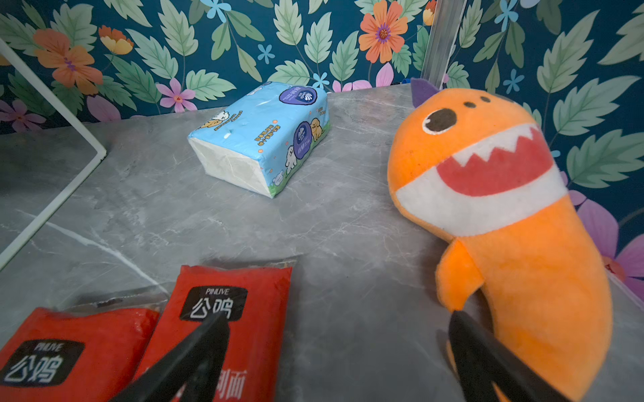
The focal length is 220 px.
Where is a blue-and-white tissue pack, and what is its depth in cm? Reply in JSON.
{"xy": [256, 143], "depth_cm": 21.2}
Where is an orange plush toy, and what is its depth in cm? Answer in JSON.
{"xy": [477, 185], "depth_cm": 14.4}
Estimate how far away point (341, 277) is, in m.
0.19
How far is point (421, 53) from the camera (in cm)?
43.3
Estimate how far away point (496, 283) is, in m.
0.14
